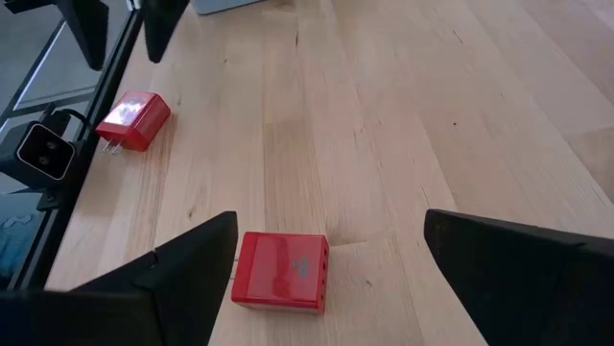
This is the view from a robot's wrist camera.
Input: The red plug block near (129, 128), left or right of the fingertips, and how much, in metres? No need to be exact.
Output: 0.18 to the left
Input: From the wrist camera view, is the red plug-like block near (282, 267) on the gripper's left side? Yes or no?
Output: Yes.
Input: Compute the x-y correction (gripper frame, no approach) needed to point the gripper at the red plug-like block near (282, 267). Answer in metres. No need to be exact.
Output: 0.03 to the left, 0.07 down
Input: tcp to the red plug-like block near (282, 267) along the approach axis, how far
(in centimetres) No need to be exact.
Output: 6
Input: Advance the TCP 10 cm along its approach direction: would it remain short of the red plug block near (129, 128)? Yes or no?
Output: Yes.
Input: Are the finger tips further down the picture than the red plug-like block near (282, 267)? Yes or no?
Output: No.
